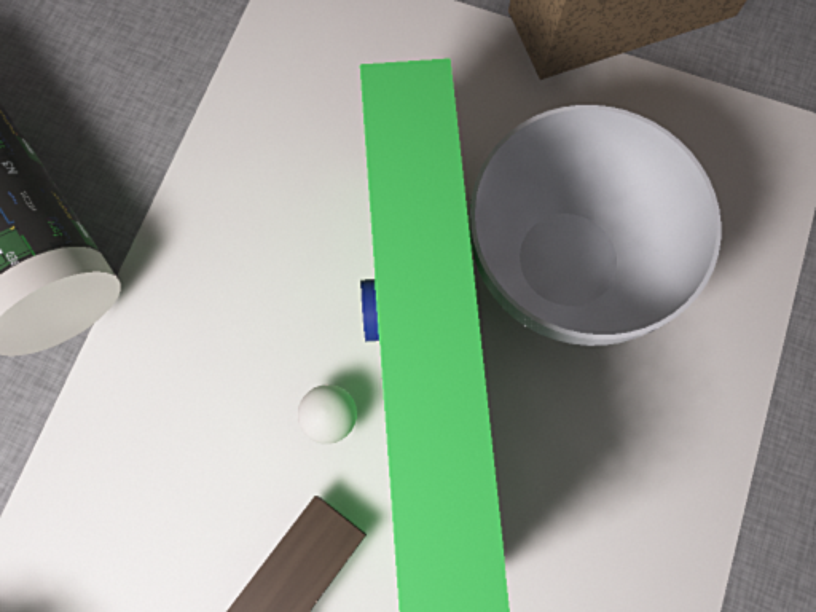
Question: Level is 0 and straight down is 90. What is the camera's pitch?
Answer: 75 deg

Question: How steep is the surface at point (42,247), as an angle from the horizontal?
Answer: 30 deg

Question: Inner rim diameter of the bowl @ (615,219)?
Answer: 4 in

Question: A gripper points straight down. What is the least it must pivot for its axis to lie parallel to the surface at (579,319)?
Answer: 45 deg

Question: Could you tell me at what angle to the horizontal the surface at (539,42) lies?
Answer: 90 deg

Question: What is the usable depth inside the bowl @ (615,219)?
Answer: 2 in

